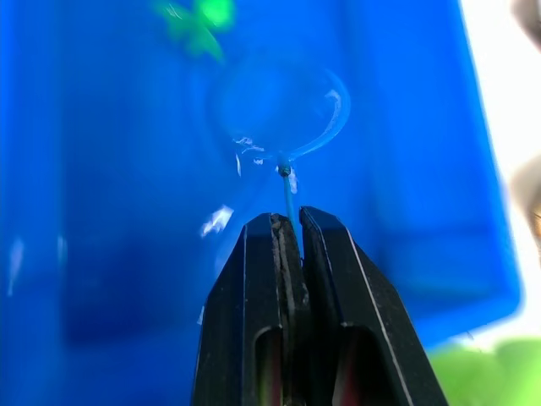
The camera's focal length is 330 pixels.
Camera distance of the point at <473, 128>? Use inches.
Roughly 5.4 in from the viewpoint.
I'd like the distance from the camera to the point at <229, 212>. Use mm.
About 140 mm from the camera.
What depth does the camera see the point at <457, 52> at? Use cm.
14.2 cm.
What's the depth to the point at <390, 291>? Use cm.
The camera is 6.2 cm from the point at <390, 291>.
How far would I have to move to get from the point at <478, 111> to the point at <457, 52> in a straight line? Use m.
approx 0.028 m
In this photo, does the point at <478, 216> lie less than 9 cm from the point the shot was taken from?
no
